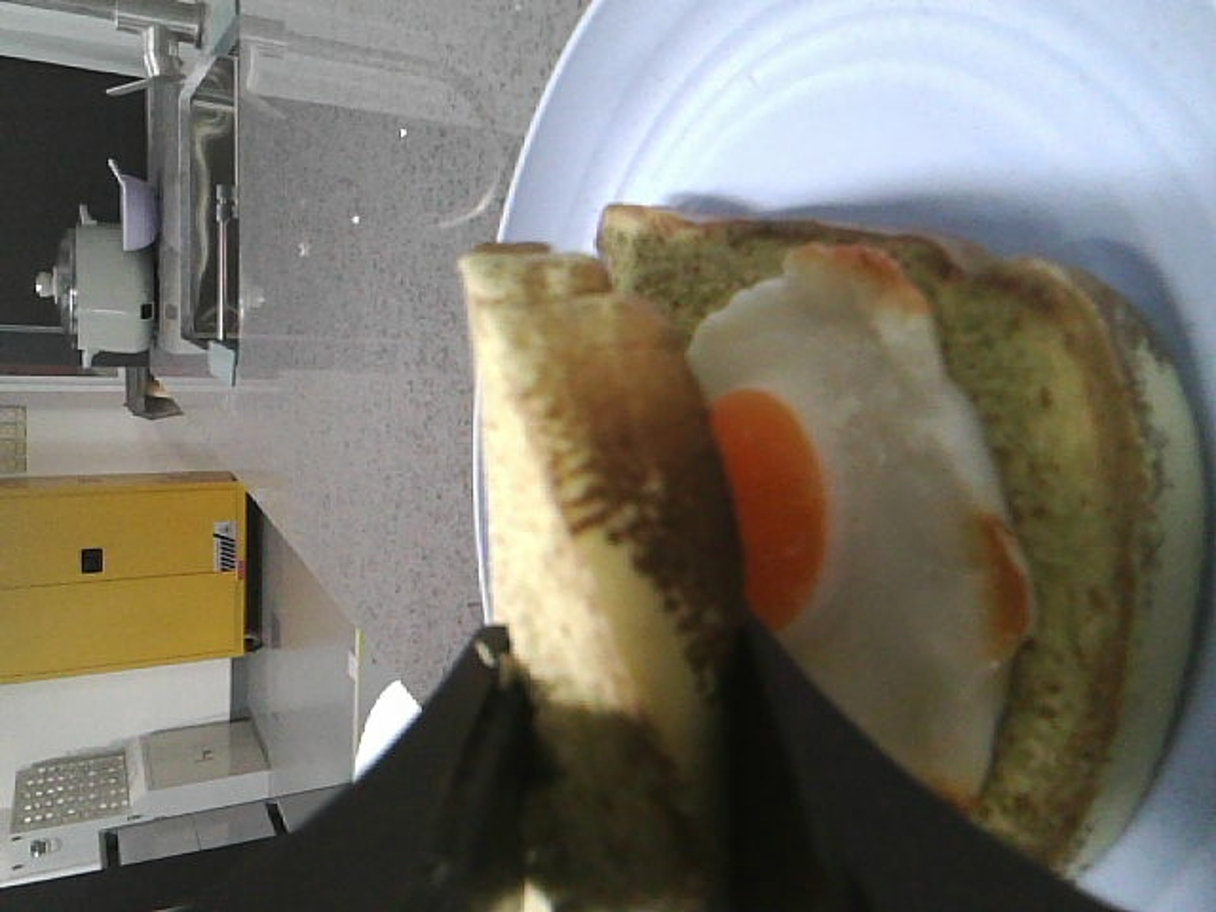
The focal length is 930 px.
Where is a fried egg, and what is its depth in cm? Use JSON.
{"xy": [855, 515], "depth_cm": 13.0}
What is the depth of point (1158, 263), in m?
0.12
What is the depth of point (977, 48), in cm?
15.0
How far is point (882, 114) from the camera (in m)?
0.17
